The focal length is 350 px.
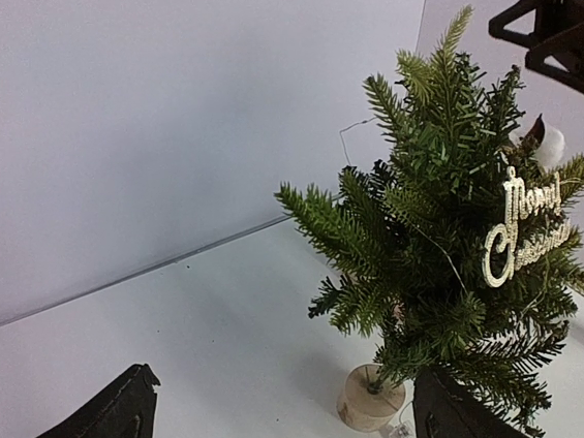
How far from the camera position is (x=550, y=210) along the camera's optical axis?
0.162 m

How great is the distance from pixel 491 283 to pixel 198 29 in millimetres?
459

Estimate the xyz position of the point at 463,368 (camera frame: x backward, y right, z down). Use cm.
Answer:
(-23.1, 13.0, 11.4)

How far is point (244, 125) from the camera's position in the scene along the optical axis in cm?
57.1

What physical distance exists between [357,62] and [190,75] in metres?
0.385

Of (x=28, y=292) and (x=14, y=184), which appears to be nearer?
(x=14, y=184)

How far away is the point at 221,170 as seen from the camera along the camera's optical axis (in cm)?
58.7

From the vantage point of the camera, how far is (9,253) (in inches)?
14.86

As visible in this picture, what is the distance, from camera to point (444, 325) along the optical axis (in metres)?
0.186

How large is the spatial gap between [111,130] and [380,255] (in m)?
0.384

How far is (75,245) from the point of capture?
45.2 centimetres

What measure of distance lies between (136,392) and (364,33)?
2.435 ft

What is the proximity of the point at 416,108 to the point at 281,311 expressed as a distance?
40.0cm

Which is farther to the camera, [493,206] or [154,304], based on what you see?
[154,304]

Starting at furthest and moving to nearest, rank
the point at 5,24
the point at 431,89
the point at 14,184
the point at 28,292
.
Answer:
the point at 28,292
the point at 14,184
the point at 5,24
the point at 431,89

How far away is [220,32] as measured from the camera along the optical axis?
0.449 meters

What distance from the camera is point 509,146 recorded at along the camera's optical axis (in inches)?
7.49

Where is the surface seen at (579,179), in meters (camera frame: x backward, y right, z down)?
(-0.191, 0.203, -0.026)

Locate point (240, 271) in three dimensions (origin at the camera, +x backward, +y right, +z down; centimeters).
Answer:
(-58.2, -8.6, 8.7)

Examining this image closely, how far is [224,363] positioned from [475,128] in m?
0.398

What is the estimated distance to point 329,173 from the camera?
81.3 cm

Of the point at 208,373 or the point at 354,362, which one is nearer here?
the point at 208,373

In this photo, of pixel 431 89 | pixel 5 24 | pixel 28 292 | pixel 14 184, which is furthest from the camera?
pixel 28 292
